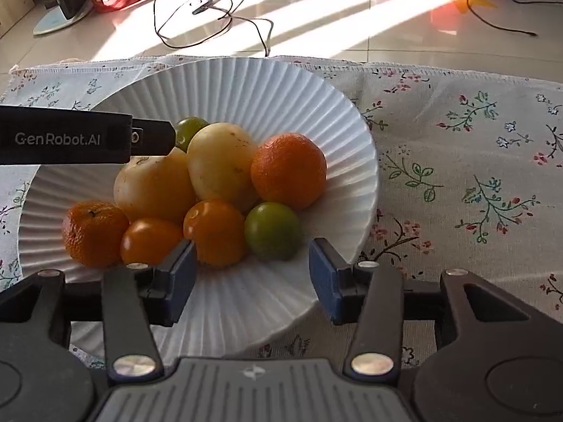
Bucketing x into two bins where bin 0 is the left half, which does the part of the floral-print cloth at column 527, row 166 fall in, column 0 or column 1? column 1
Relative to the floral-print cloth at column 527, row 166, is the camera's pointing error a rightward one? no
